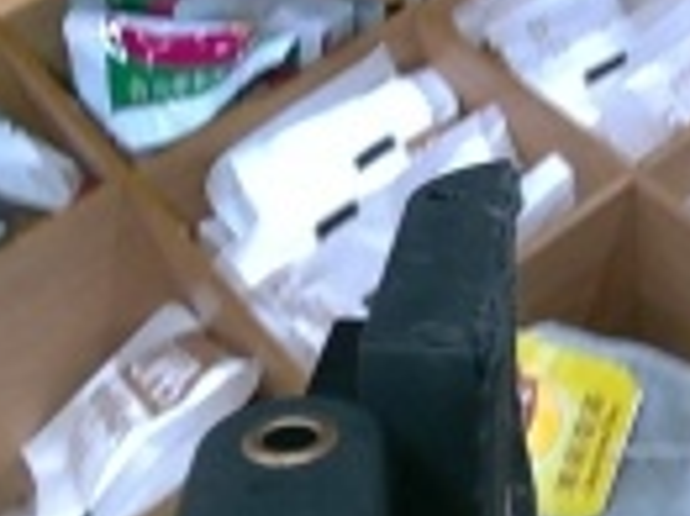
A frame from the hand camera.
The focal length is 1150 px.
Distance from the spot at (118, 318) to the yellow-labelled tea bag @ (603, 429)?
As the crow flies, the yellow-labelled tea bag @ (603, 429) to the spot at (118, 318) is 109 mm.

